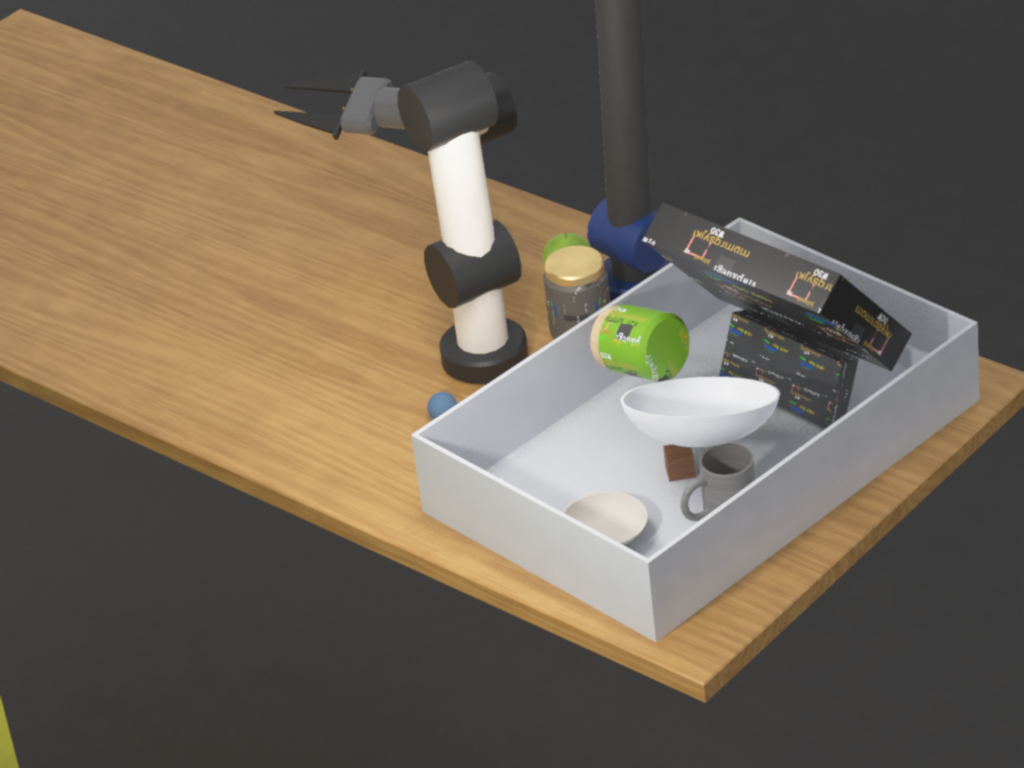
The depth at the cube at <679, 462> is 4.10 metres.
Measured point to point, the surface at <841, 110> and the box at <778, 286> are 2.26 metres apart.
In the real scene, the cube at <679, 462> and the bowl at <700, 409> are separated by 0.07 metres, point to point.
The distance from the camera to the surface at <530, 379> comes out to 4.17 metres.
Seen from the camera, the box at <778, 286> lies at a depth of 4.00 metres.
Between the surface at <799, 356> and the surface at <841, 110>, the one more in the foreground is the surface at <799, 356>.
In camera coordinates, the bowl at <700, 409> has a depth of 4.12 metres.
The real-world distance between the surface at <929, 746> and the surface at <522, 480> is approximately 0.95 metres.
